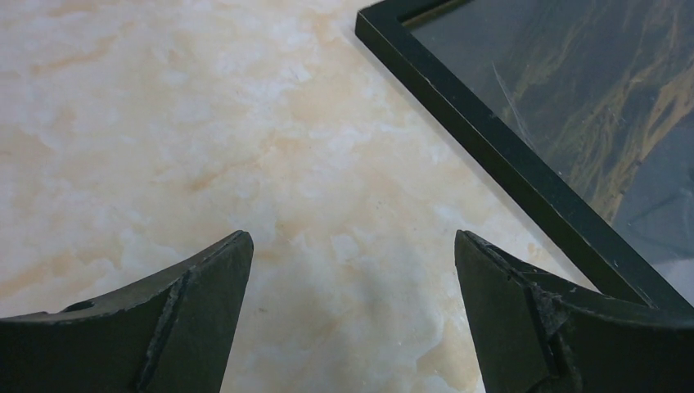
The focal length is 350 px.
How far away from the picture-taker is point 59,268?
0.176m

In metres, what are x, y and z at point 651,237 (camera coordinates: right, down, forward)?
(0.186, 0.026, 0.218)

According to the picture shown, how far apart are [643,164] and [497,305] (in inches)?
8.56

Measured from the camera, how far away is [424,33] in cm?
27.0

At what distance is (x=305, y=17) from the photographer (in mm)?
274

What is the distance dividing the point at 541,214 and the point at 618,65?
16.9 cm

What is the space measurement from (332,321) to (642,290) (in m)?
0.162

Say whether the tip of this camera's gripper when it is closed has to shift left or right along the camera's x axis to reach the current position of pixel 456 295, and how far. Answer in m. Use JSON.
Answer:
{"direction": "right", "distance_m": 0.056}

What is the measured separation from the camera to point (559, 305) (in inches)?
2.98

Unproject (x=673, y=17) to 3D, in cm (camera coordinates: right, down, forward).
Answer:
(28.3, -15.8, 31.1)

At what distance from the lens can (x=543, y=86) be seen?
0.865 ft

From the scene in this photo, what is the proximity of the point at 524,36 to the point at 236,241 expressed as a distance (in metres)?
0.278

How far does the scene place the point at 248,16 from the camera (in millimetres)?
268

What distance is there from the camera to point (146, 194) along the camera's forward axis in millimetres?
198

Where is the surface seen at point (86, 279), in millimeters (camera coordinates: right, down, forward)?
(-134, 42, 175)

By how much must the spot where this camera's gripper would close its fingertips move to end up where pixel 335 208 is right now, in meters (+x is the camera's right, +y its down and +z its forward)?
(-0.010, -0.012, 0.057)

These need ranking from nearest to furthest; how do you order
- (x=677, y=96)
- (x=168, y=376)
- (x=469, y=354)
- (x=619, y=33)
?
(x=168, y=376), (x=469, y=354), (x=677, y=96), (x=619, y=33)

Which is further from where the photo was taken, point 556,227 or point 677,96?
point 677,96

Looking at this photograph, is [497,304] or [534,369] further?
[497,304]

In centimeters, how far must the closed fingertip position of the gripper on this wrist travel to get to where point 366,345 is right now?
6.1

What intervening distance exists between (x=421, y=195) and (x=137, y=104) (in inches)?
7.41

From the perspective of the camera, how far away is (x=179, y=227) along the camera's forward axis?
0.192 m

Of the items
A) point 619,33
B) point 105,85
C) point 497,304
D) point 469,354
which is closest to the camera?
point 497,304

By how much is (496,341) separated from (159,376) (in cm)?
9.1

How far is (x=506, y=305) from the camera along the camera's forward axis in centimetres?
9.9

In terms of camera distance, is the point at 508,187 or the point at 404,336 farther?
the point at 508,187

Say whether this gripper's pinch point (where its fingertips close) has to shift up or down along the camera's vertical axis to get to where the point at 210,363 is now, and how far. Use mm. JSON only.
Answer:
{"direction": "down", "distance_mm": 32}
